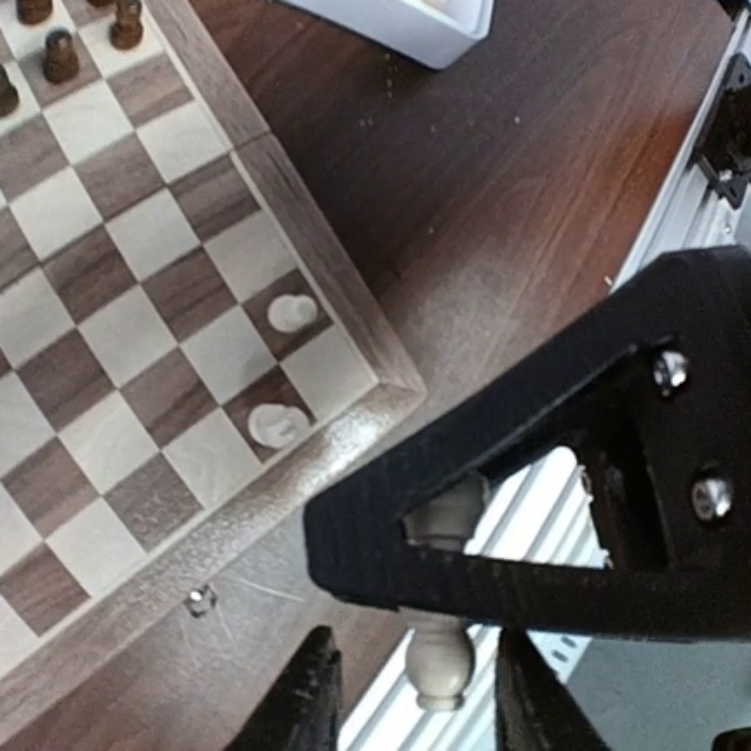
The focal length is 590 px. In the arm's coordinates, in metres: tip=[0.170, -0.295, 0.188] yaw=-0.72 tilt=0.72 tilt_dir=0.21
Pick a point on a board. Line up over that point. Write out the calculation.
Board: pixel (61, 351)
Where the gripper would land: (420, 653)
Gap right in the picture: about -0.079 m
Gap up in the picture: about 0.065 m
Picture right, in the arm's axes = (cos(yaw), sin(yaw)) = (cos(-0.72), sin(-0.72)) = (0.752, -0.659)
Picture up, in the arm's axes = (-sin(yaw), cos(yaw)) = (0.659, 0.752)
Move = gap right * picture right + gap up * picture up = -0.079 * (0.752, -0.659) + 0.065 * (0.659, 0.752) = (-0.017, 0.101) m
Target = tip + move = (0.170, -0.295) + (-0.017, 0.101) = (0.153, -0.194) m
Length of the move = sqrt((-0.017)^2 + 0.101^2) = 0.102 m
Lined up before moving (within 0.02 m)? 0.102 >= 0.02, so no
